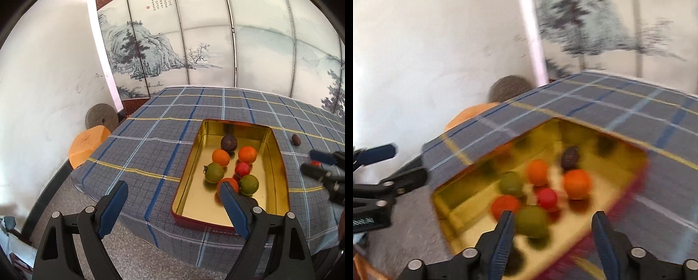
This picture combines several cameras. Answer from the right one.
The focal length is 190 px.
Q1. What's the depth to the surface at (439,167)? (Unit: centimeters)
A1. Roughly 37cm from the viewpoint.

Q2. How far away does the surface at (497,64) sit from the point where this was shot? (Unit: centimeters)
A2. The depth is 169cm.

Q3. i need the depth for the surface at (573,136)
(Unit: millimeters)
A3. 306mm from the camera.

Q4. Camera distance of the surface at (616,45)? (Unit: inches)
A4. The camera is 43in from the surface at (616,45).

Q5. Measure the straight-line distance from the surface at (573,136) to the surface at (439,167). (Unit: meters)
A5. Just about 0.27m.

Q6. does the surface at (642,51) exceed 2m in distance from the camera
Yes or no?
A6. no

